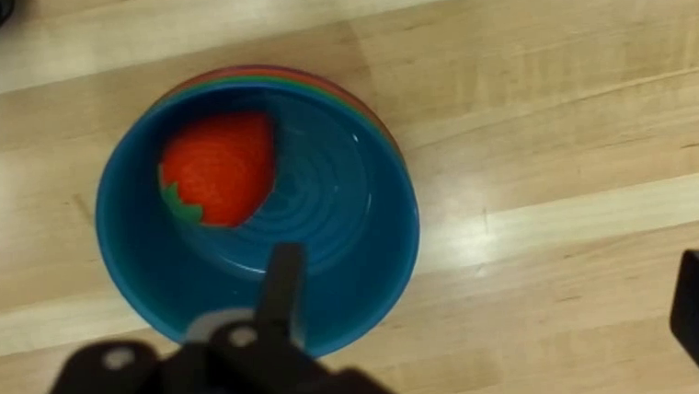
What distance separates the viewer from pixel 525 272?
0.342 m

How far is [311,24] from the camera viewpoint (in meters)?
0.292

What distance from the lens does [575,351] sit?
1.188 feet

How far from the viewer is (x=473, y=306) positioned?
350mm

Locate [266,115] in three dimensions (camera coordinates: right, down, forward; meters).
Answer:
(-0.035, -0.035, 0.289)

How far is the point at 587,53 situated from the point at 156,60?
190mm

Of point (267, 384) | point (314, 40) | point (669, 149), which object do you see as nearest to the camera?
point (267, 384)

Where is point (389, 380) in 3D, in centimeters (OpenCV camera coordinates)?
(2.2, 10.1, 36.8)

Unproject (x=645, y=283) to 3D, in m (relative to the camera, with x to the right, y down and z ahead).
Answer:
(0.154, 0.045, 0.346)

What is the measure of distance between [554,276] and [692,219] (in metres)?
0.073

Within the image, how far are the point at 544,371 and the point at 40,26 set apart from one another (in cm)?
30.1

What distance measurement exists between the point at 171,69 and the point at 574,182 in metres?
0.194

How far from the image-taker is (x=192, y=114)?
0.272m

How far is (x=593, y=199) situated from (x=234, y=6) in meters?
0.191

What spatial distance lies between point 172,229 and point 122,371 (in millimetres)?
210

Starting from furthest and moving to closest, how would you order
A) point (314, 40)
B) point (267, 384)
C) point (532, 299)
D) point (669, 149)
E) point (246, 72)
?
point (532, 299)
point (669, 149)
point (314, 40)
point (246, 72)
point (267, 384)

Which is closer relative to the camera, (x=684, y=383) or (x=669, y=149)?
(x=669, y=149)

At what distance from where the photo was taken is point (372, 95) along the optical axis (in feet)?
0.999

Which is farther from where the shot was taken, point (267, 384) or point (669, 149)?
point (669, 149)

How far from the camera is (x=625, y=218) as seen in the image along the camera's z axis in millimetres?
330

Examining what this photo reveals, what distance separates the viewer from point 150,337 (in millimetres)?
356

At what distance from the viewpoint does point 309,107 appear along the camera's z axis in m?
0.300

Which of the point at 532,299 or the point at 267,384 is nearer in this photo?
the point at 267,384
